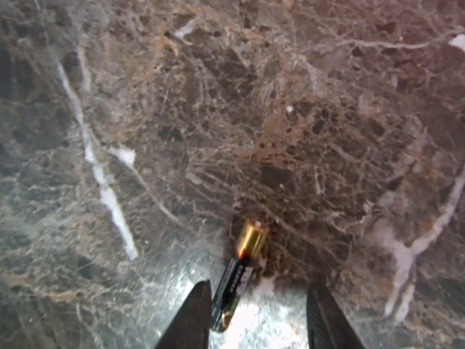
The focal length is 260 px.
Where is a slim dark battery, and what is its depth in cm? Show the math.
Pixel: (243, 261)
Edge pixels: (214, 329), (259, 222)
Size in the image = √((259 − 214)² + (329 − 222)²) = 116 px
Real size ≈ 4.6 cm
Depth = focal length × real size ÷ size in the image = 260 × 4.6 ÷ 116 = 10.3 cm
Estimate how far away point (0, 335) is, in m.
0.120
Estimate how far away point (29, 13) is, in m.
0.112
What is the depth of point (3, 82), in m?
0.114
